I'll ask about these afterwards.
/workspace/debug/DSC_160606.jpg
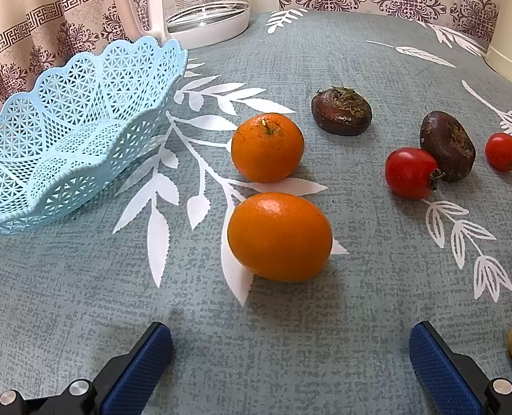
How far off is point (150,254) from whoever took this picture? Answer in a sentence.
The distance between the camera and point (150,254) comes out to 14.2 centimetres.
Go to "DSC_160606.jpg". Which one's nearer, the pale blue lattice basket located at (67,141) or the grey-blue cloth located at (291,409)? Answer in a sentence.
Checking the pale blue lattice basket located at (67,141) against the grey-blue cloth located at (291,409), the one with less depth is the grey-blue cloth.
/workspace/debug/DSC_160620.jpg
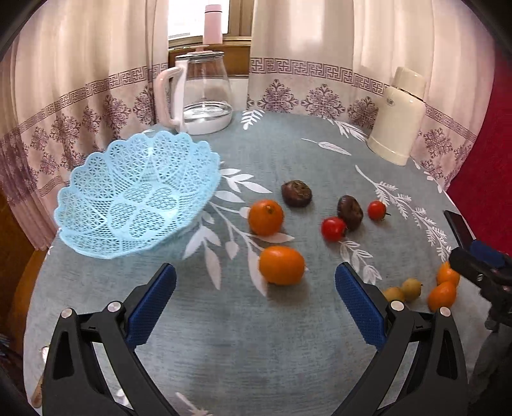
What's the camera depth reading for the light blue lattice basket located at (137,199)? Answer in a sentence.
The depth at the light blue lattice basket located at (137,199) is 23.7 centimetres.
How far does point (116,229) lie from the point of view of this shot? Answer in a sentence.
Measured from the camera, point (116,229) is 20.0 centimetres away.
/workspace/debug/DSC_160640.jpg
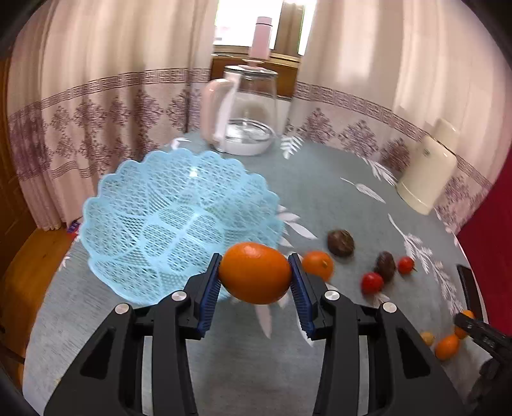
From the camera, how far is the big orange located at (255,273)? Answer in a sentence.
From the lens, the big orange located at (255,273) is about 9.6 centimetres away.
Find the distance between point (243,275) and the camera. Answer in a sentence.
Along the camera's viewing axis, point (243,275) is 9.6 centimetres out.
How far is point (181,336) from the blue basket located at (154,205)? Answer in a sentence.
The actual distance between point (181,336) and the blue basket located at (154,205) is close to 22.2 centimetres.
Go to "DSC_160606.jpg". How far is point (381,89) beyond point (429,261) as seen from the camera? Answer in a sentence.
The offset in depth of point (381,89) relative to point (429,261) is 10.5 centimetres.
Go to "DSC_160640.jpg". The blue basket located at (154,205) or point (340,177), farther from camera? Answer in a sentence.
Given the blue basket located at (154,205) and point (340,177), the farther one from the lens is point (340,177).
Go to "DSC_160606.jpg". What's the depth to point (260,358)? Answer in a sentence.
Measured from the camera, point (260,358) is 10.1 centimetres away.
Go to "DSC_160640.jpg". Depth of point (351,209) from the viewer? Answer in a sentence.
Seen from the camera, point (351,209) lies at a depth of 32.2 centimetres.
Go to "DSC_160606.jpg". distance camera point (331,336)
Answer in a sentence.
The z-distance from the camera to point (331,336) is 10.4 centimetres.
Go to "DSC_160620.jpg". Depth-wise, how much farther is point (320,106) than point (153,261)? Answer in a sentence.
The offset in depth of point (320,106) relative to point (153,261) is 38.1 centimetres.
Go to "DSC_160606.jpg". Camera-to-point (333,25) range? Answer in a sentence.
In camera coordinates, point (333,25) has a depth of 36.0 centimetres.
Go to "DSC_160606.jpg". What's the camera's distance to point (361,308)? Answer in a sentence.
Relative to the camera, point (361,308) sits at a depth of 11.0 centimetres.
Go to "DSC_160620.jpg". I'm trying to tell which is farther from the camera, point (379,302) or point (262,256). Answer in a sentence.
In terms of distance to the camera, between point (379,302) and point (262,256) the larger belongs to point (262,256).
